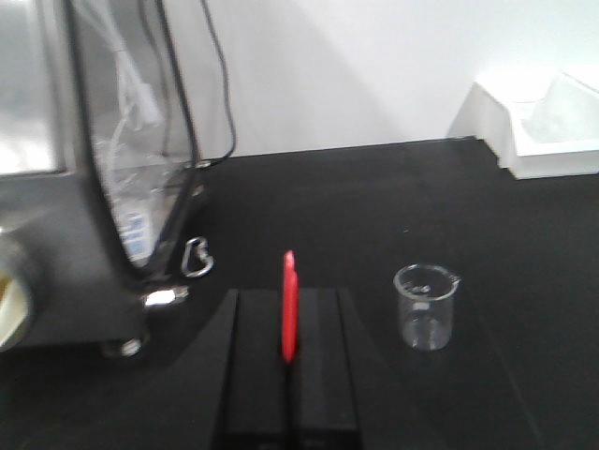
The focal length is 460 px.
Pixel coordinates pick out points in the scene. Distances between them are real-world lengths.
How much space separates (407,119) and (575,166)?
31.2 cm

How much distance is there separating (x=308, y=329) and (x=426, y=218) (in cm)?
63.4

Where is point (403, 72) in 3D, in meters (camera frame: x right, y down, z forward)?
(0.221, -0.253, 0.894)

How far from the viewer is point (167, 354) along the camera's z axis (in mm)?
514

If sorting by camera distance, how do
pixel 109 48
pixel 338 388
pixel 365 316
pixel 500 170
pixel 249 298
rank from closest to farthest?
pixel 338 388 < pixel 249 298 < pixel 365 316 < pixel 109 48 < pixel 500 170

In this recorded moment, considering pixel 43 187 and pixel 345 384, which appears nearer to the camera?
pixel 345 384

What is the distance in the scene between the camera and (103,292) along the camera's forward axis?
469mm

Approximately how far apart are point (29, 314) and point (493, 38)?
0.85 metres

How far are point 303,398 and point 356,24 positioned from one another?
0.87m

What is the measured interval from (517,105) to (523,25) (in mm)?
141

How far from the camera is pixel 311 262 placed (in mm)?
633

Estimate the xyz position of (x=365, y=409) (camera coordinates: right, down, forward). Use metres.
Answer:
(0.012, 0.032, 0.073)

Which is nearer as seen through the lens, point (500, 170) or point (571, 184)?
point (571, 184)

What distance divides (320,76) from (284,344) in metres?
0.86

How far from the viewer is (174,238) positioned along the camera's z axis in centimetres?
64.1

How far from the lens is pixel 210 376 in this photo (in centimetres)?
8.1

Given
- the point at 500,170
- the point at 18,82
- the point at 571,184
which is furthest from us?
the point at 500,170

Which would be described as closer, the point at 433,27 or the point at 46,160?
the point at 46,160

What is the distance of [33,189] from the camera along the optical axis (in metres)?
0.41

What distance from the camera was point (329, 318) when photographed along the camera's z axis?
0.330ft

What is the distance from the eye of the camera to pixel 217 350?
0.09 meters

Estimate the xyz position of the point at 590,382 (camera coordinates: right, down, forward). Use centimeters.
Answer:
(27.6, 16.3, 42.5)

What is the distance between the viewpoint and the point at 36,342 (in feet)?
1.63
